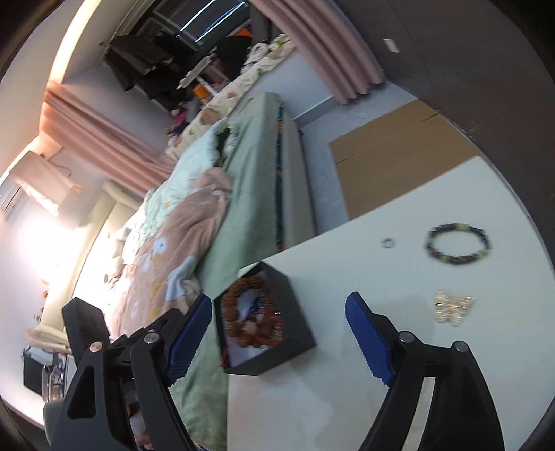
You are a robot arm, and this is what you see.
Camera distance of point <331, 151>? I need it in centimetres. 117.4 centimetres
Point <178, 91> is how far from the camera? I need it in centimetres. 162.3 centimetres
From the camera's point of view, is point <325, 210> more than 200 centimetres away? no
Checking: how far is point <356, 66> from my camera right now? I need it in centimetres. 103.6 centimetres
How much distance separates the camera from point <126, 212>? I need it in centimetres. 203.7 centimetres
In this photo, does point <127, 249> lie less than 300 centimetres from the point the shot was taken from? yes
